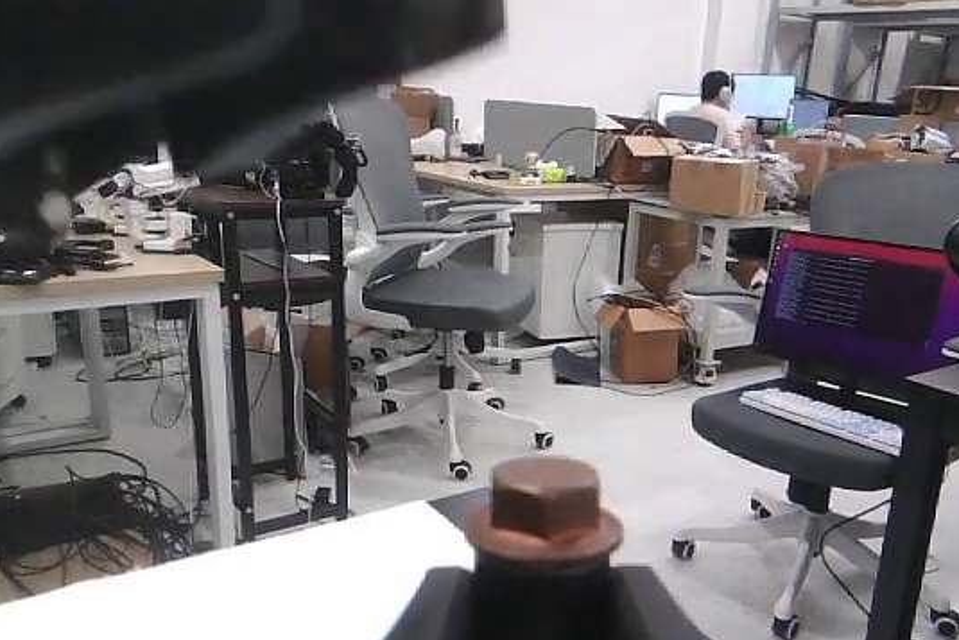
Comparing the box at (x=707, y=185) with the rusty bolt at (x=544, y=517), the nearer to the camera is the rusty bolt.
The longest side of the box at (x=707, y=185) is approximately 1ft.
